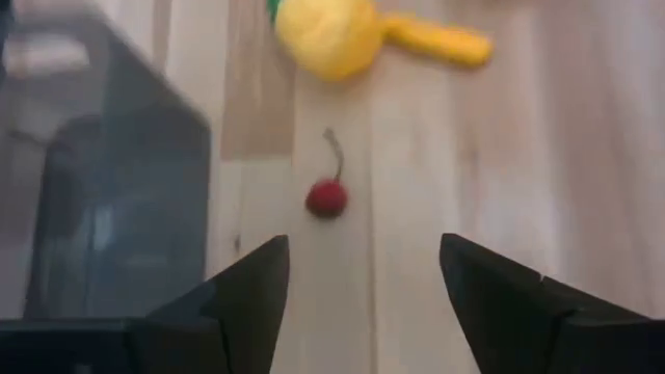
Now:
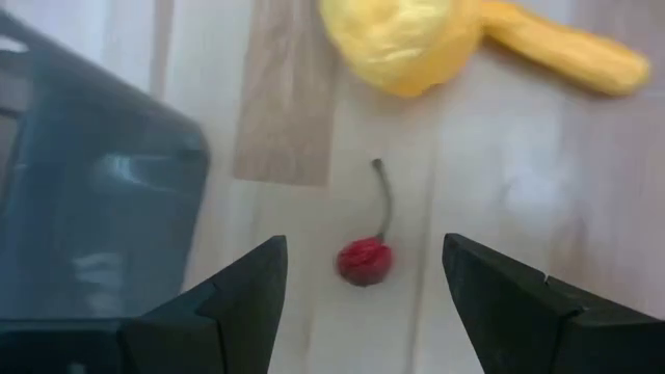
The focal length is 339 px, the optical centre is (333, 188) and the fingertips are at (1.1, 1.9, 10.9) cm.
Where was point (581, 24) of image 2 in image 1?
[449, 23]
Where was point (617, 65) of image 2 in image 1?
[472, 43]
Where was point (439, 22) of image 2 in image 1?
[349, 19]
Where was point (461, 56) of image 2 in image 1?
[373, 47]
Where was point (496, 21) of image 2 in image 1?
[393, 24]
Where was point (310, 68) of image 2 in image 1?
[272, 72]
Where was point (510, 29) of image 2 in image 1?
[403, 28]
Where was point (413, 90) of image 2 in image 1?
[342, 70]
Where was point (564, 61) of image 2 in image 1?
[440, 46]
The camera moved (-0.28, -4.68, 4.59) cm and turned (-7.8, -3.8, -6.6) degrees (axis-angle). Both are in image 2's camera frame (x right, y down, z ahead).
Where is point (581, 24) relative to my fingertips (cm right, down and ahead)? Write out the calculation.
In image 1: (449, 23)
Lens distortion: small
With the camera's turn undone = (449, 23) rotated by (7.8, 3.8, 6.6) degrees = (509, -26)
Disparity in x = 509 - 581 = -72 px
Pixels from centre = 509 - 333 = 176 px
Depth = (focal length * move right - pixels from centre * move ahead) / disparity = (339 * (-0.28) - 176 * 4.59) / (-72) = (-94.92 - 807.84) / (-72) = -902.76 / (-72) = 12.5 cm
Right of the camera ~ 9.3 cm
Down from the camera ~ -6.1 cm
From the fingertips = (right, down, depth) - fingertips = (9.3, -6.1, 12.5) - (1.1, 1.9, 10.9) = (8.2, -8.0, 1.6) cm
Between the fingers? no
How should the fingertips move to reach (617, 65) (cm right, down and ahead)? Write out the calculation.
In image 1: (472, 43)
Lens distortion: small
With the camera's turn undone = (472, 43) rotated by (7.8, 3.8, 6.6) degrees = (530, -1)
Disparity in x = 530 - 617 = -87 px
Pixels from centre = 530 - 333 = 197 px
Depth = (focal length * move right - pixels from centre * move ahead) / disparity = (339 * (-0.28) - 197 * 4.59) / (-87) = (-94.92 - 904.23) / (-87) = -999.15 / (-87) = 11.5 cm
Right of the camera ~ 9.8 cm
Down from the camera ~ -4.2 cm
From the fingertips = (right, down, depth) - fingertips = (9.8, -4.2, 11.5) - (1.1, 1.9, 10.9) = (8.7, -6.1, 0.6) cm
Between the fingers? no
